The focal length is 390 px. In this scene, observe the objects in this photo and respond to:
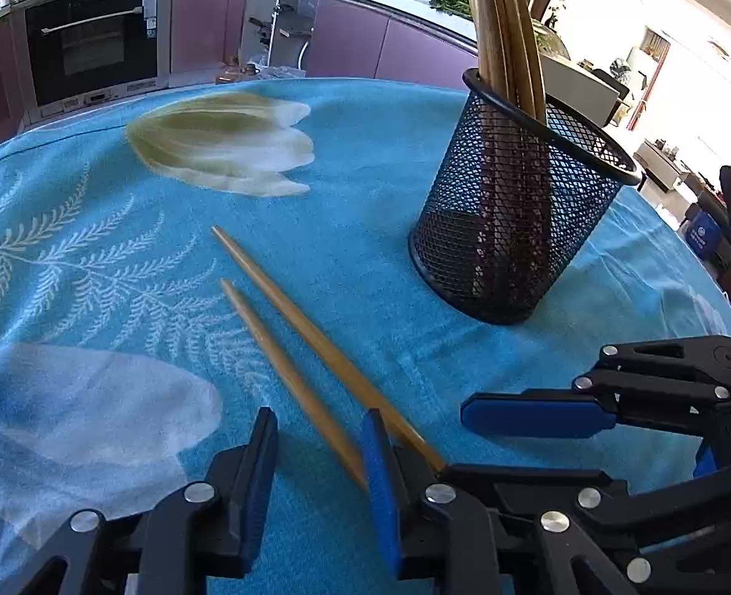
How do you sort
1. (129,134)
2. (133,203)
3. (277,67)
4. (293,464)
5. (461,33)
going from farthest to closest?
(277,67), (461,33), (129,134), (133,203), (293,464)

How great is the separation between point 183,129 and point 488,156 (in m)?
0.187

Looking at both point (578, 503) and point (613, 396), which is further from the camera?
point (613, 396)

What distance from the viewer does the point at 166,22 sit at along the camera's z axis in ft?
5.026

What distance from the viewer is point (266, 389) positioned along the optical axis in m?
0.130

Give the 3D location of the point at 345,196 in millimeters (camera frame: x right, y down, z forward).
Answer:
(-11, -58, 217)

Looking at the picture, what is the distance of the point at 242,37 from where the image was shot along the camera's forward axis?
163.6 centimetres

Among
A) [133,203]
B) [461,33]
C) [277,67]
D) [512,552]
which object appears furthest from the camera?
[277,67]

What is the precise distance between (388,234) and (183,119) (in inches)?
6.15

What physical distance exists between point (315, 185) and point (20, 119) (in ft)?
7.636

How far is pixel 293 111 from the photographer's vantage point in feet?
0.861

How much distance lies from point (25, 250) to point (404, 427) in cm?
19.3

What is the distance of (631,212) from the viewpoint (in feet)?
1.190

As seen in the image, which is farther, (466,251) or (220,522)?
(466,251)

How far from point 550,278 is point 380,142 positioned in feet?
0.530

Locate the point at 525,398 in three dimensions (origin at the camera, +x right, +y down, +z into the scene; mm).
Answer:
(60, 36, 130)

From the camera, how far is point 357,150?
256 mm

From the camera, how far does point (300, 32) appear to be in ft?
4.417

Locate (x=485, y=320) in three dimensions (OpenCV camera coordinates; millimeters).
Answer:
(59, 10, 182)

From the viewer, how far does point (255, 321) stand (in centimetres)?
14.7

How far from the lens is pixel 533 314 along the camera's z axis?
19.7 cm

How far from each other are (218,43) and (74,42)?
875mm

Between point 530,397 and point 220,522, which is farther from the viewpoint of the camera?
point 530,397
